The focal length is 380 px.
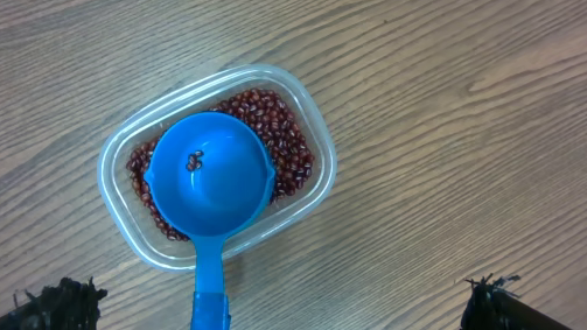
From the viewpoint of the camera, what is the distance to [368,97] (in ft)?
1.169

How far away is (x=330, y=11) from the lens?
34.8 centimetres

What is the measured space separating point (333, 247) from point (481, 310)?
0.267 meters

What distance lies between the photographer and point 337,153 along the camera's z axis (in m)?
0.353

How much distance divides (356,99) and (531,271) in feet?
0.839

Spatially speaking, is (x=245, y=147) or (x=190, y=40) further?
(x=190, y=40)

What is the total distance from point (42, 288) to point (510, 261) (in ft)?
1.439

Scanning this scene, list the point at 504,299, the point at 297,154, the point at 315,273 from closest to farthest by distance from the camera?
the point at 504,299
the point at 297,154
the point at 315,273

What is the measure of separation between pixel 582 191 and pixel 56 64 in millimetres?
522

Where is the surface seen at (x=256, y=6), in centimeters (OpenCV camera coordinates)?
(-3.3, -14.1, 33.5)

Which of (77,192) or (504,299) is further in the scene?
(77,192)

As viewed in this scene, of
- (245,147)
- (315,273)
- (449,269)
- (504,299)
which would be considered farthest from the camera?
(449,269)

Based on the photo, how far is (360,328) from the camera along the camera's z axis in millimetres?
360

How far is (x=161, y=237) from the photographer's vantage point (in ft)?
0.918

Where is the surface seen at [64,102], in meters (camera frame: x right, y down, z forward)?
(-0.191, -0.053, 0.309)

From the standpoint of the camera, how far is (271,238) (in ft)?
1.124

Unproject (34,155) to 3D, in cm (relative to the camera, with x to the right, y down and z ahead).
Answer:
(-21.5, -0.8, 30.6)

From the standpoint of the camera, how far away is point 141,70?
1.050 ft

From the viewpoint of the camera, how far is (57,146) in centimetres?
30.9

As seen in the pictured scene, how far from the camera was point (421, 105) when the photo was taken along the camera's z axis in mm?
366

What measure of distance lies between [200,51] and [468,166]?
0.278 metres

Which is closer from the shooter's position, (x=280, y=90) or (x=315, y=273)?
(x=280, y=90)

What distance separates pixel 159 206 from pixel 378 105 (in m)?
0.216
